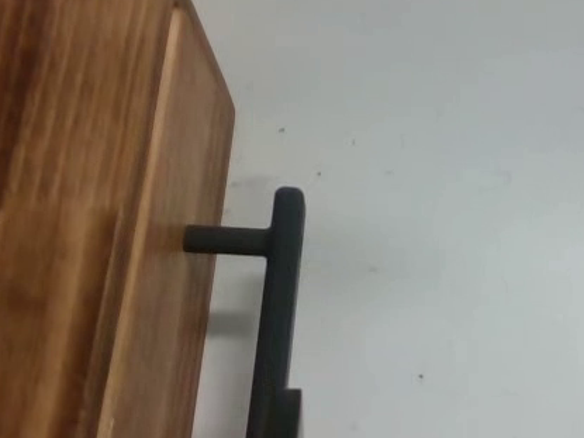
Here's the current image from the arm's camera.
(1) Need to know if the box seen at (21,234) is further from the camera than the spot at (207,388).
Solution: No.
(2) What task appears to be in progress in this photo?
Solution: The gripper may be about to open or close something, although the photo does not make the task certain.
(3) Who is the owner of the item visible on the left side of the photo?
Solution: The photo cannot show this.
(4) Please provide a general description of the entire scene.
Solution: A brown wooden object, resembling a drawer or box, occupies the left side of the view, and a black bar-shaped handle projects from its side. The remainder of the view is a plain, pale surface with a few small dark specks.
